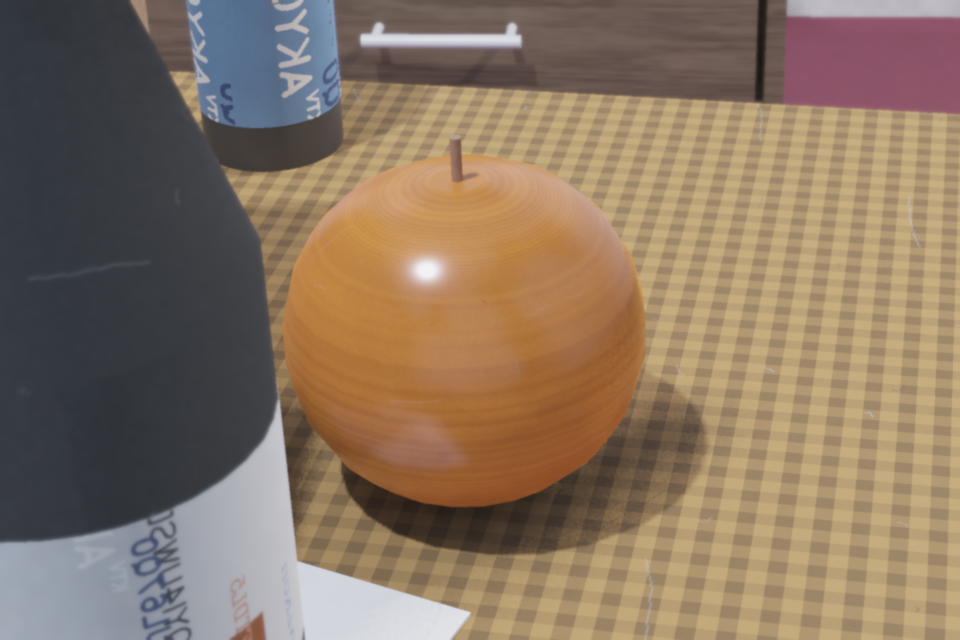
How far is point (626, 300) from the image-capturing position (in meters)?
0.42

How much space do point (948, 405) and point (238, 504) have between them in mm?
258

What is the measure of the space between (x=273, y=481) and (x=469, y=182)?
16.0cm

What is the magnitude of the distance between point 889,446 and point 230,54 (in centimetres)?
23.6

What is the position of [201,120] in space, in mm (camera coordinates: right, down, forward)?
(-91, -65, 637)

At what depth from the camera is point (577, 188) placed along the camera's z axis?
1.918 ft

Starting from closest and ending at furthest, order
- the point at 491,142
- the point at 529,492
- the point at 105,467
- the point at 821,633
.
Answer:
the point at 105,467, the point at 821,633, the point at 529,492, the point at 491,142

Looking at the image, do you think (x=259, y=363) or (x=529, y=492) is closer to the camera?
(x=259, y=363)

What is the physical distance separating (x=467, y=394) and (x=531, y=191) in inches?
1.91

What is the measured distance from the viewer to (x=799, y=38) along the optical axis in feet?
8.71

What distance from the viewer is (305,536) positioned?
17.39 inches

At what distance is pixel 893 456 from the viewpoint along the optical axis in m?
0.46

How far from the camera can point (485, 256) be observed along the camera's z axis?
16.03 inches

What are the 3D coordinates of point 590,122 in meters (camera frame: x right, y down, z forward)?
(0.035, -0.063, 0.624)

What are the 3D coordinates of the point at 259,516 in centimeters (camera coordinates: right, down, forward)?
(-3.0, 2.7, 27.1)

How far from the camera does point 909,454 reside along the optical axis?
0.46 metres

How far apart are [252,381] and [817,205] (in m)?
0.34

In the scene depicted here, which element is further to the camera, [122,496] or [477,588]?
[477,588]

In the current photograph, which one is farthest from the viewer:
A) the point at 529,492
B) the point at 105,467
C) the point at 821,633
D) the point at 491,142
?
the point at 491,142

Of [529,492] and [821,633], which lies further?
[529,492]

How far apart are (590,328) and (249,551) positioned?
0.512ft

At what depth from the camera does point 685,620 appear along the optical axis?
16.19 inches

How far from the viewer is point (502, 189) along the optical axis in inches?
16.60
